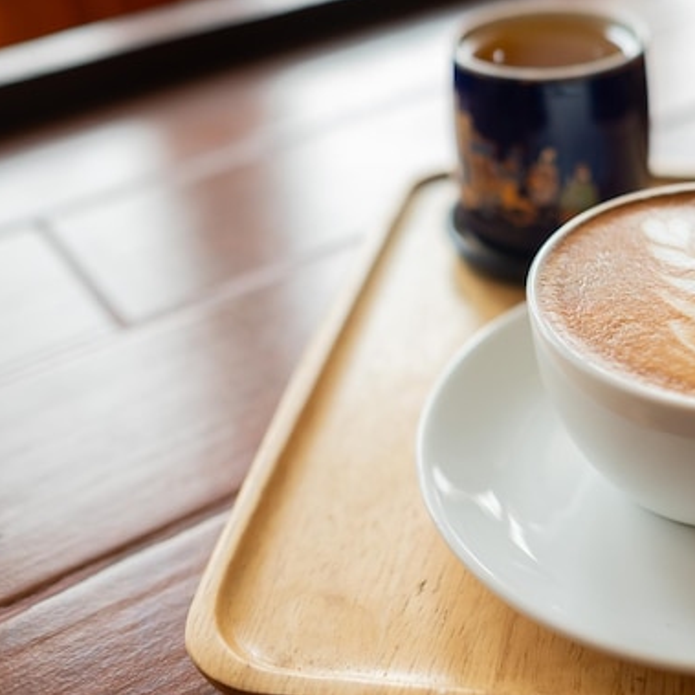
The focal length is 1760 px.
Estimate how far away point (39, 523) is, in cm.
47.7
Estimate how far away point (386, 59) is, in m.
0.77
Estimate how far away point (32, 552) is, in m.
0.47
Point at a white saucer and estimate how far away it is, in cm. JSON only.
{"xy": [694, 571], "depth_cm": 43.1}
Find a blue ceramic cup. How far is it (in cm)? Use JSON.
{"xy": [543, 127], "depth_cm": 54.9}
